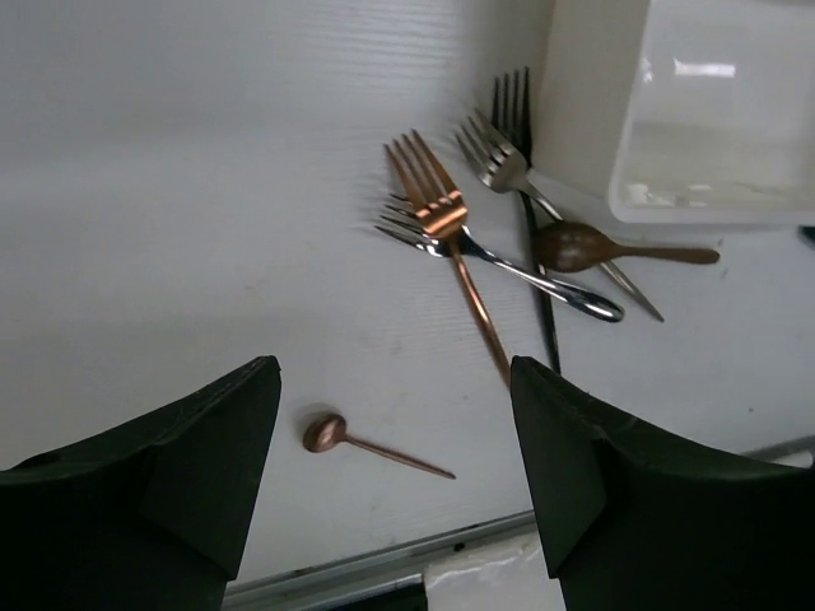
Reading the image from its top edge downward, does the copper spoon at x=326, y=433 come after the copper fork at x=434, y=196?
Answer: yes
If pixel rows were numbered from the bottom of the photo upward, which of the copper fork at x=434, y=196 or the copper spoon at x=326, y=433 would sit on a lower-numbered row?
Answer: the copper spoon
